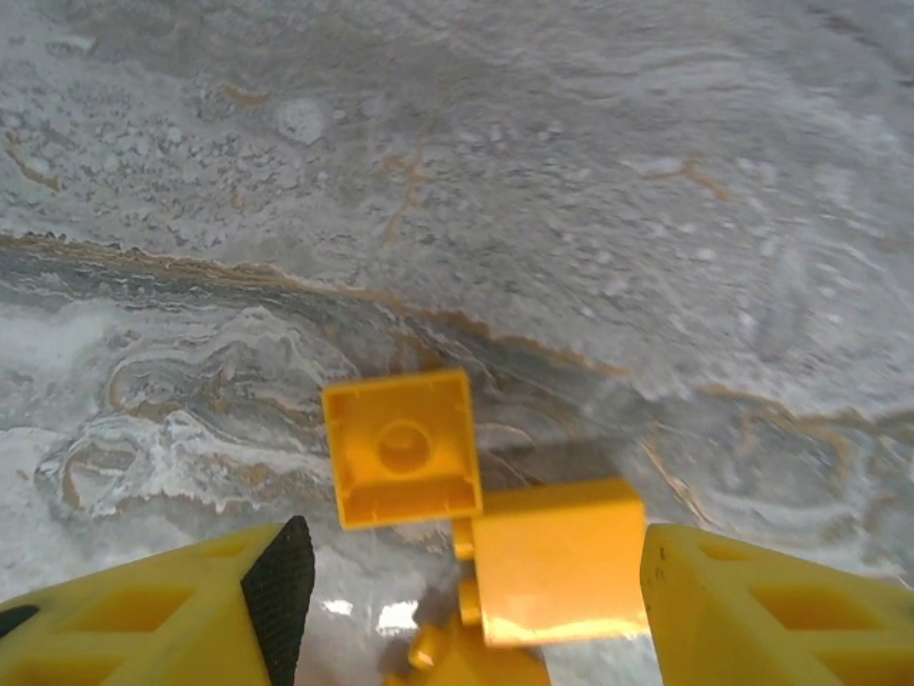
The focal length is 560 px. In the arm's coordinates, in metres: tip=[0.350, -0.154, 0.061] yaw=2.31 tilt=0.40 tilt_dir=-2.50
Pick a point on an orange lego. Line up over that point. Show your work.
Orange lego: at (404, 463)
Where the gripper would land: (466, 496)
Gap right in the picture: about -0.013 m
Gap up in the picture: about 0.006 m
Picture right, in the arm's axes = (cos(yaw), sin(yaw)) = (cos(2.31), sin(2.31)) = (-0.674, 0.739)
Picture up, in the arm's axes = (-sin(yaw), cos(yaw)) = (-0.739, -0.674)
Move = gap right * picture right + gap up * picture up = -0.013 * (-0.674, 0.739) + 0.006 * (-0.739, -0.674) = (0.004, -0.014) m
New position = tip + move = (0.350, -0.154) + (0.004, -0.014) = (0.354, -0.168) m
Length of the move = sqrt(0.004^2 + (-0.014)^2) = 0.015 m
Lined up to begin with (within 0.02 m)? 0.015 < 0.02, so yes
